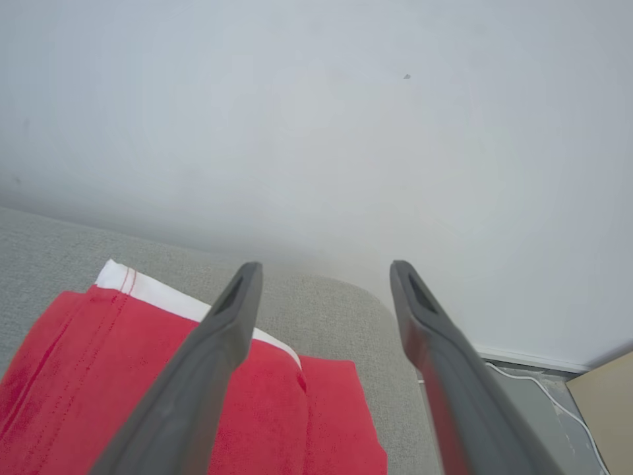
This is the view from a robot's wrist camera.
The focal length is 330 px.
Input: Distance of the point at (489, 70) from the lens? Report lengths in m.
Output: 0.297 m.
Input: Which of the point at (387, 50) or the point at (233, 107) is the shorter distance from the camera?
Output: The point at (387, 50).
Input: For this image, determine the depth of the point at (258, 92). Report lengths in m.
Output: 0.322 m.
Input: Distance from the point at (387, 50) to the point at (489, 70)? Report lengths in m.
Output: 0.102 m.
